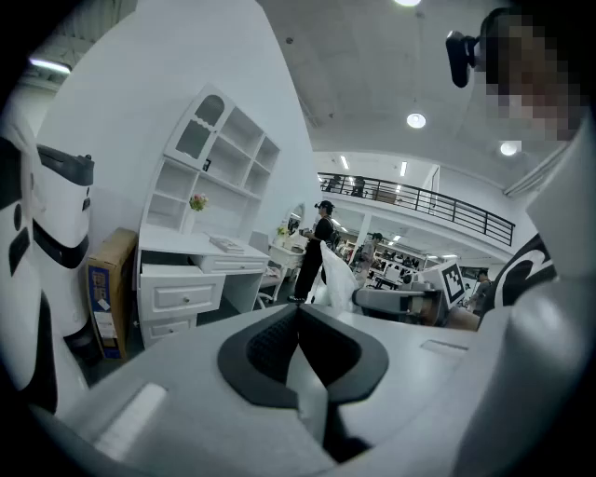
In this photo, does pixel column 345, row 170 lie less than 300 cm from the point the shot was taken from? no
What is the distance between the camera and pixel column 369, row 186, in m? 4.770 m
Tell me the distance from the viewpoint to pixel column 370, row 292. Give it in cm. 18.9 cm
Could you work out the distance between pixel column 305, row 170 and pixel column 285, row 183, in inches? 24.5 in
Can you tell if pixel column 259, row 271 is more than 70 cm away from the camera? yes
